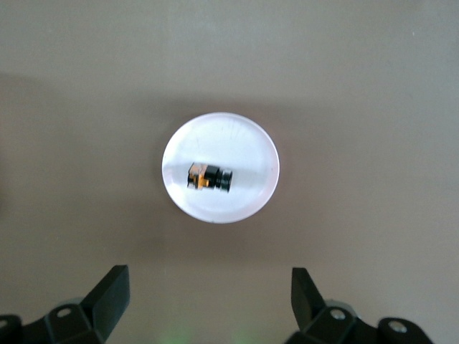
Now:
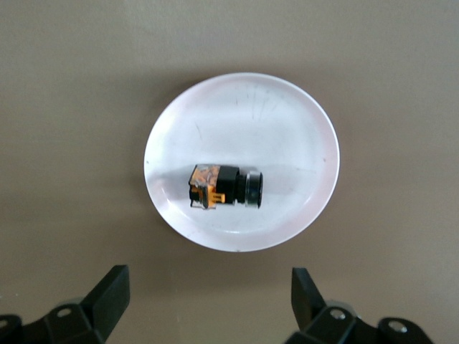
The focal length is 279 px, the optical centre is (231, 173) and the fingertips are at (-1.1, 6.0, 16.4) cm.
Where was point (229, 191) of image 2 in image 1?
[211, 179]
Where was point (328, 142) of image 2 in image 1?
[274, 159]
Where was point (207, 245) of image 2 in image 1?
[193, 215]
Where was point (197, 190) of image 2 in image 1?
[192, 177]
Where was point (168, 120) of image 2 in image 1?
[180, 134]
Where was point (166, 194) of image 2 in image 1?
[172, 179]
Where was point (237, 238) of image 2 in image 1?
[213, 213]
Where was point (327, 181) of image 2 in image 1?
[272, 183]
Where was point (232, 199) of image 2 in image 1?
[213, 185]
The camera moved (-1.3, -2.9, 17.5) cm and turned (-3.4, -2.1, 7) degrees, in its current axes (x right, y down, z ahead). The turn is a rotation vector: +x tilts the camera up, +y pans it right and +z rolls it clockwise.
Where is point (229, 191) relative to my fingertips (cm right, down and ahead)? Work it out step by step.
In image 1: (211, 179)
Lens distortion: small
Without the rotation = (211, 179) rotated by (3.4, 2.1, -7) degrees = (221, 164)
Shift in y = 164 - 191 = -27 px
Pixels from centre = 164 - 173 = -9 px
Depth = (focal length × move down - pixels from centre × move ahead) / shift = (279 × (-2.9) - (-9) × 17.5) / (-27) = (-809.1 - (-157.5)) / (-27) = -651.6 / (-27) = 24.1 cm
Right of the camera = (x - centre x) × depth / focal length = (229 - 231) × 24.1 / 279 = -0.2 cm
Down from the camera = (y - centre y) × depth / focal length = (191 - 173) × 24.1 / 279 = 1.6 cm
From the fingertips = (right, down, depth) - fingertips = (-0.2, 1.6, 24.1) - (-1.1, 6.0, 16.4) = (0.9, -4.4, 7.7) cm
Is that point where the fingertips would close? no
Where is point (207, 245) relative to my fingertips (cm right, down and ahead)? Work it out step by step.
In image 1: (193, 215)
Lens distortion: small
Without the rotation = (193, 215) rotated by (3.4, 2.1, -7) degrees = (208, 202)
Shift in y = 202 - 245 = -43 px
Pixels from centre = 202 - 173 = 29 px
Depth = (focal length × move down - pixels from centre × move ahead) / shift = (279 × (-2.9) - 29 × 17.5) / (-43) = (-809.1 - 507.5) / (-43) = -1316.6 / (-43) = 30.6 cm
Right of the camera = (x - centre x) × depth / focal length = (207 - 231) × 30.6 / 279 = -2.6 cm
Down from the camera = (y - centre y) × depth / focal length = (245 - 173) × 30.6 / 279 = 7.9 cm
From the fingertips = (right, down, depth) - fingertips = (-2.6, 7.9, 30.6) - (-1.1, 6.0, 16.4) = (-1.5, 1.9, 14.2) cm
Is that point where the fingertips would close? no
